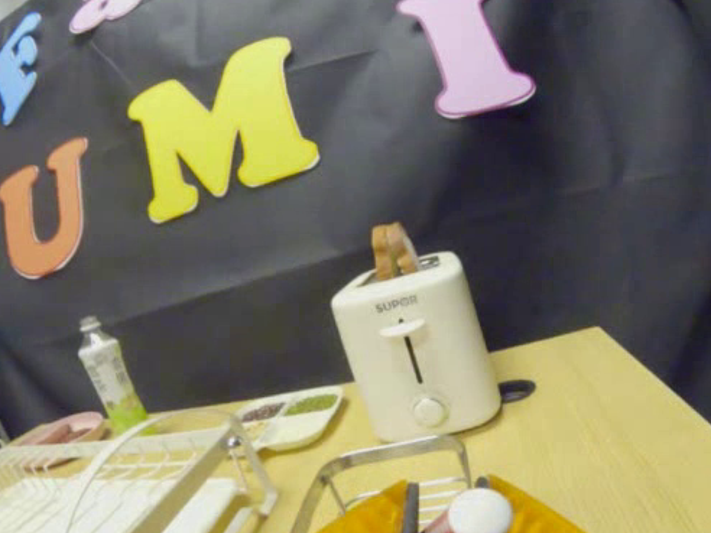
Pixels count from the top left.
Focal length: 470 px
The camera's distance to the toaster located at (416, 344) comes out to 14.6 in.
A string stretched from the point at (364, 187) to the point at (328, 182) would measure 2.4 in.
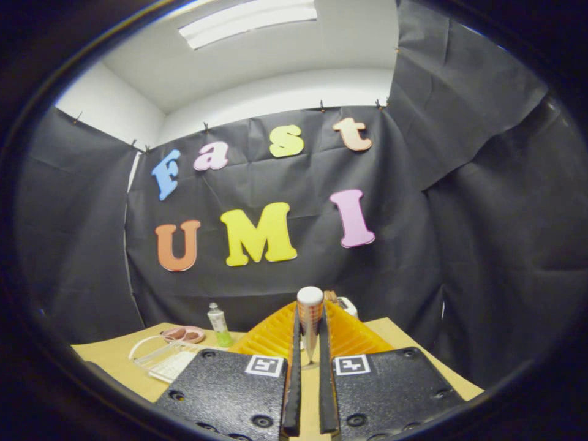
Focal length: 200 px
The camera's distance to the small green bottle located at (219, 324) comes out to 22.9 in.
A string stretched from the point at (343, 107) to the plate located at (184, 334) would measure 68.9 in.
